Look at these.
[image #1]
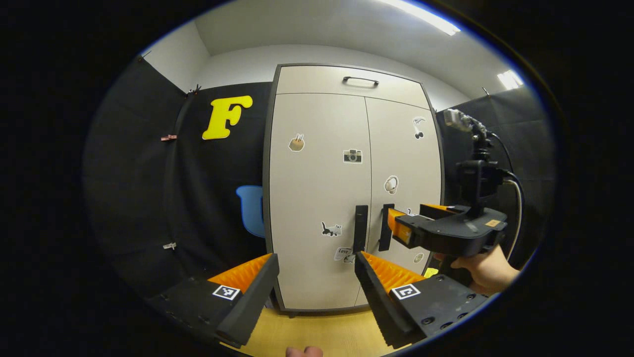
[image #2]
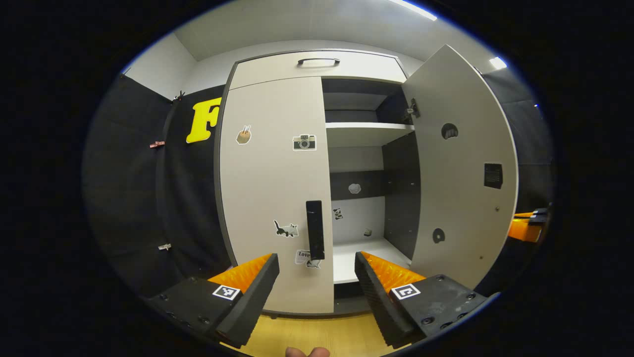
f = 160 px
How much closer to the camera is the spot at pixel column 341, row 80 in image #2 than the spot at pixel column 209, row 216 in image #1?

13.5 inches

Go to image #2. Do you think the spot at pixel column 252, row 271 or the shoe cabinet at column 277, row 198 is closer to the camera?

The spot at pixel column 252, row 271

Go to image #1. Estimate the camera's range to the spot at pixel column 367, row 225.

~15.0 inches

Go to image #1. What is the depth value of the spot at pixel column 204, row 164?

~27.1 inches

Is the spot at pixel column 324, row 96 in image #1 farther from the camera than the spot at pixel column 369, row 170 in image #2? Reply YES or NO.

NO

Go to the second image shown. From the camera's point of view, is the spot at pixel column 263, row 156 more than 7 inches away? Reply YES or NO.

YES

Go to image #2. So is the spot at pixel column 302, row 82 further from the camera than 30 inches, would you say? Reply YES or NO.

NO

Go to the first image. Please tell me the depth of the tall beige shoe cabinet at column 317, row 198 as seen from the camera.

~14.7 inches

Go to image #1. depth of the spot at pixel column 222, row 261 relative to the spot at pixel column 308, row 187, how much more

~12.6 inches

